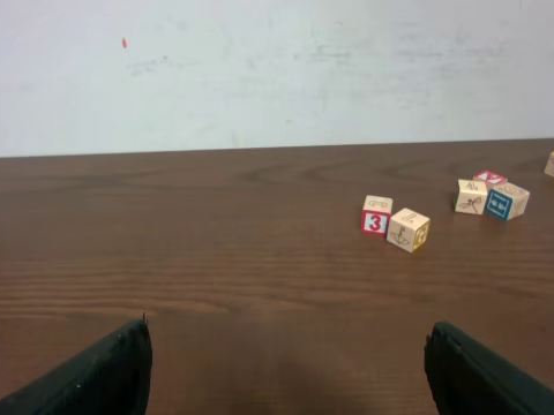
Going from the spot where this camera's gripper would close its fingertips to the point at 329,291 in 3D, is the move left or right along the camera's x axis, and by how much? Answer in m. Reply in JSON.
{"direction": "right", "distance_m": 0.045}

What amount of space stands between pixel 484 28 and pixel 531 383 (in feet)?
1.94

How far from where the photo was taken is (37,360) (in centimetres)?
28.9

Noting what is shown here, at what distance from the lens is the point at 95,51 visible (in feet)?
1.75

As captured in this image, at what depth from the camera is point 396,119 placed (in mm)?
584

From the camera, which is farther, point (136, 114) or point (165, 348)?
point (136, 114)

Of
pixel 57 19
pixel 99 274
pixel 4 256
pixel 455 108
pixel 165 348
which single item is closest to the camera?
pixel 165 348

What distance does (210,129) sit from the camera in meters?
0.59

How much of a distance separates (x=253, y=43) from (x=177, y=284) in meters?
0.35

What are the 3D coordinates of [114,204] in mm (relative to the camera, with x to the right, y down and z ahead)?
(-205, -4, 480)

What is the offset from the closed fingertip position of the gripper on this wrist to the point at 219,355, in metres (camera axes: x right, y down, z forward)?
(-0.046, 0.079, 0.190)

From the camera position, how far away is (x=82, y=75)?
0.55 m

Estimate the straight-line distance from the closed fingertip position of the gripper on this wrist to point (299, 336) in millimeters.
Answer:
214

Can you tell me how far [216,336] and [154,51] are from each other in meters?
0.42

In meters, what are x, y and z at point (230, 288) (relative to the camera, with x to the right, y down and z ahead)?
(-0.042, 0.075, 0.345)

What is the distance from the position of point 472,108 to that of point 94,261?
569mm

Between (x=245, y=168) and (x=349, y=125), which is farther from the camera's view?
(x=349, y=125)

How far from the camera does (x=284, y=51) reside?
1.748 feet

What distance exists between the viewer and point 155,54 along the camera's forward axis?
535 millimetres

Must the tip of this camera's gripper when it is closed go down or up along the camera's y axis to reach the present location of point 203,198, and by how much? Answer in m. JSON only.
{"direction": "up", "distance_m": 0.045}

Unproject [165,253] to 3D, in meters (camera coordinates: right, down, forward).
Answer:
(-0.115, 0.048, 0.394)

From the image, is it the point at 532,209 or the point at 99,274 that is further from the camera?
the point at 532,209

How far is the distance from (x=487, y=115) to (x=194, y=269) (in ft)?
1.67

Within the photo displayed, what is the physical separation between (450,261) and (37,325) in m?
0.38

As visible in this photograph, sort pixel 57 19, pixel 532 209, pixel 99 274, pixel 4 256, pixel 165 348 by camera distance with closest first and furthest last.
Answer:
pixel 165 348, pixel 99 274, pixel 4 256, pixel 532 209, pixel 57 19

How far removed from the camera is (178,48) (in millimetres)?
531

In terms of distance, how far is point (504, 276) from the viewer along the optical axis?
34.1 centimetres
